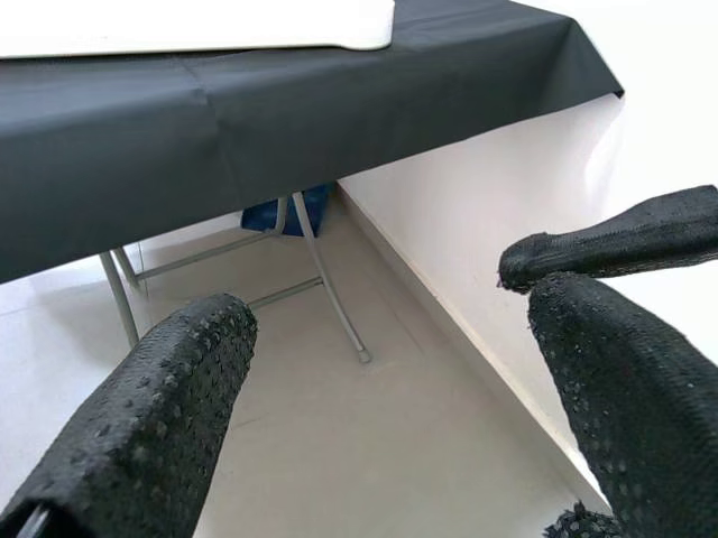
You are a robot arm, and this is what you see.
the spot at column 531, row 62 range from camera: 523 mm
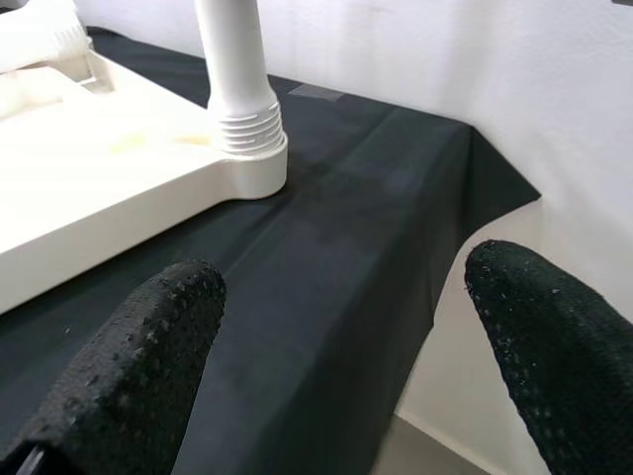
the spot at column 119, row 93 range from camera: 443 mm
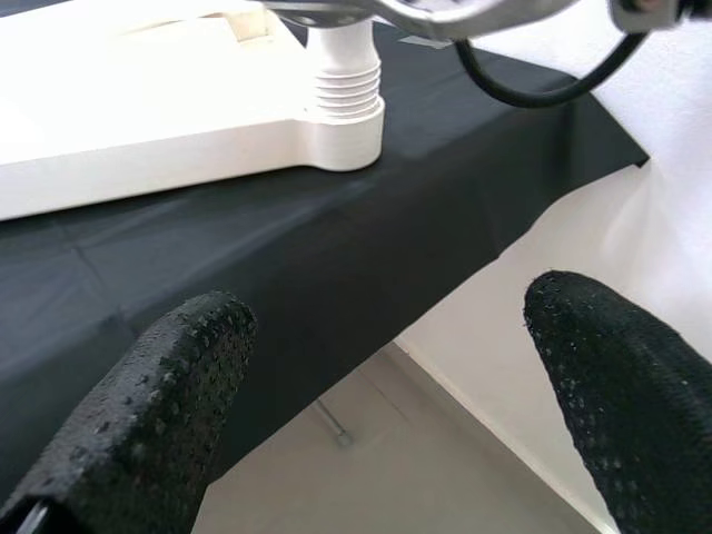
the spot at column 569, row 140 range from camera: 390 mm
